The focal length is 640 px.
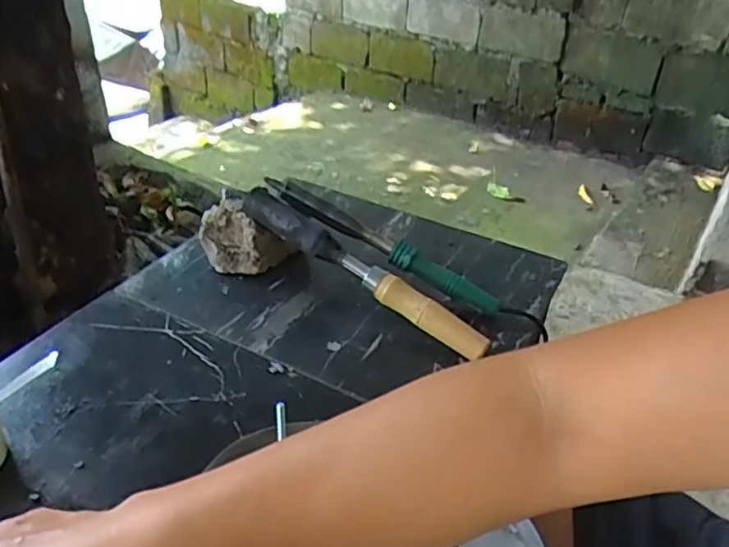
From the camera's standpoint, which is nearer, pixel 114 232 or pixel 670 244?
pixel 114 232

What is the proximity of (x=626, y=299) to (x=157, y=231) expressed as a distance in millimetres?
1299

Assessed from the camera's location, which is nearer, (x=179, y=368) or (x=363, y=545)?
(x=363, y=545)

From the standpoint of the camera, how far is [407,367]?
2.050 ft

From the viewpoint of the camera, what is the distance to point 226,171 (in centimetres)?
264.2

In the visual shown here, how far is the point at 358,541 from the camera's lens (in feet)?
1.13

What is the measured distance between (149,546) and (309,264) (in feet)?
1.38

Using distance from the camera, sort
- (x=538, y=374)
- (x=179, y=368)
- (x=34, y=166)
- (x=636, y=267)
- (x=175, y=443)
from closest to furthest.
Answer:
(x=538, y=374), (x=175, y=443), (x=179, y=368), (x=34, y=166), (x=636, y=267)

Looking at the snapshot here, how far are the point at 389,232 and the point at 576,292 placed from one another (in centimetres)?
115.5

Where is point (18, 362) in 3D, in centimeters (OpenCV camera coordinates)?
(-31.4, 8.1, 58.0)

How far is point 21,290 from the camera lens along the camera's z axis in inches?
49.77

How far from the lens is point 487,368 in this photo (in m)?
0.35

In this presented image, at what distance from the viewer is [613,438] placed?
0.31 m

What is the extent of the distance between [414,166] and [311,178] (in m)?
0.44

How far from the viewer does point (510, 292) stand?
2.368 ft

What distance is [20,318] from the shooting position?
129.0 centimetres

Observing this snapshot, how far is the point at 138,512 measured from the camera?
34.5 cm

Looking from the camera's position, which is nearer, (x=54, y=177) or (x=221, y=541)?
(x=221, y=541)

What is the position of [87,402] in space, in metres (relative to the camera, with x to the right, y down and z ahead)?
(-0.242, 0.113, 0.558)

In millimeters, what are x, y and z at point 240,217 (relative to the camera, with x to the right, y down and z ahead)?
(-137, -62, 703)

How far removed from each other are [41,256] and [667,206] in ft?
7.53

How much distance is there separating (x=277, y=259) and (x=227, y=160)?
2.09m

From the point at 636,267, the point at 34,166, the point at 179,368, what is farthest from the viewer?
the point at 636,267
